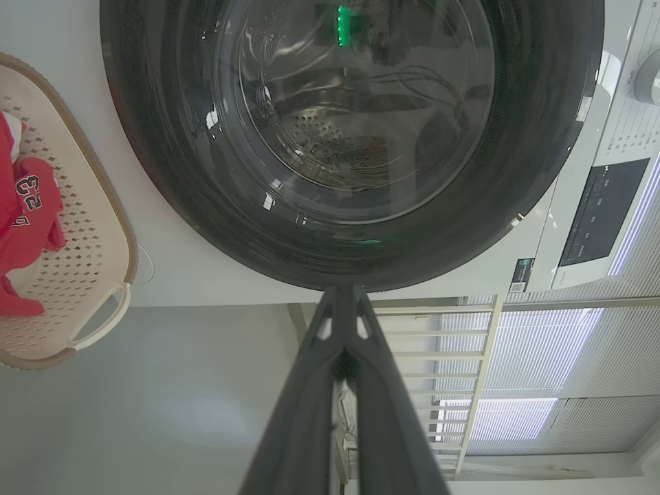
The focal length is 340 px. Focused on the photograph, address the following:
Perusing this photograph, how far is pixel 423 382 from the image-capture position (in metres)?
2.248

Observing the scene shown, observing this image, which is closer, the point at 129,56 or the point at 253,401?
the point at 129,56

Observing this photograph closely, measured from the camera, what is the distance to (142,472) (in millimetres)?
653

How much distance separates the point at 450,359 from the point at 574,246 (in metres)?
1.778

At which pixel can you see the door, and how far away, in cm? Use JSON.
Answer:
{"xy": [522, 172], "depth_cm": 36.6}

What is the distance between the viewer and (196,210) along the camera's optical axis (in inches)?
16.91

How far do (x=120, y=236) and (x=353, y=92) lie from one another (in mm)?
379

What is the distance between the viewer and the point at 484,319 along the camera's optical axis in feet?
6.114

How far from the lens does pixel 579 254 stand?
46.9 cm

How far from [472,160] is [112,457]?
0.763m

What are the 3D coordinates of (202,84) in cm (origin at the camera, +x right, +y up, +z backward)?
(-14.0, 17.9, -38.0)

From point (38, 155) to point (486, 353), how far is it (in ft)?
7.070

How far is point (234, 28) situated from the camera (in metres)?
0.375

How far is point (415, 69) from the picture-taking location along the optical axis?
0.392 m

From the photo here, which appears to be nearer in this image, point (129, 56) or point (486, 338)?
point (129, 56)

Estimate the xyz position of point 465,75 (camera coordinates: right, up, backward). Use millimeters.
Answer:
(151, 190, -372)

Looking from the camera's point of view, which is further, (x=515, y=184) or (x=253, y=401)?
(x=253, y=401)

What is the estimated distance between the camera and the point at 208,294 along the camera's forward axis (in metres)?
0.570
